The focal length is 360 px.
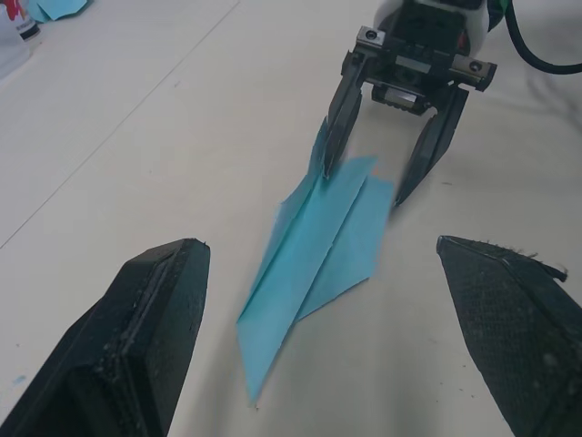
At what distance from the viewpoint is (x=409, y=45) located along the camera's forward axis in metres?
0.19

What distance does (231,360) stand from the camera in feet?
0.59

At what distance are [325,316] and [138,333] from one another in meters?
0.14

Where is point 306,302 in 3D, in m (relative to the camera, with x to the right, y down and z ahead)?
(0.008, 0.046, 0.194)

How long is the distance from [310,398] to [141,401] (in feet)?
0.39

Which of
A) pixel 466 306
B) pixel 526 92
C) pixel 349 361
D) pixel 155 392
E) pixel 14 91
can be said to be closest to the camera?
pixel 155 392

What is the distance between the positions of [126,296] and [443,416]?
13.9 cm

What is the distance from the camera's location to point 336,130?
0.724ft

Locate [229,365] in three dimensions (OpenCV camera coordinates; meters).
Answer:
(-0.031, 0.074, 0.179)

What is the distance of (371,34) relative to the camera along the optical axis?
0.656 ft

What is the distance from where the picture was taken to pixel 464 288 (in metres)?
0.09

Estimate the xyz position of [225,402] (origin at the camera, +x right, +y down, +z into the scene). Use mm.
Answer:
(-31, 87, 167)

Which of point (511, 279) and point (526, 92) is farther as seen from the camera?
point (526, 92)

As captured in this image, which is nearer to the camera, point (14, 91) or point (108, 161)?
point (108, 161)

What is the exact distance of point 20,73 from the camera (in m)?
0.46

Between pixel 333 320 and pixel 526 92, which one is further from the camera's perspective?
pixel 526 92

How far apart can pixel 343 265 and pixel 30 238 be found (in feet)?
0.78

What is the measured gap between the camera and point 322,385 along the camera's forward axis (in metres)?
0.16

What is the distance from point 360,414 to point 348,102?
0.546 ft

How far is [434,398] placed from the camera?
0.491 feet

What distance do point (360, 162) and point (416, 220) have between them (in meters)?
0.06

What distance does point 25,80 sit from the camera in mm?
446

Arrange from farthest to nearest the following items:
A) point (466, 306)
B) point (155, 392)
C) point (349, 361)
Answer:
point (349, 361)
point (466, 306)
point (155, 392)
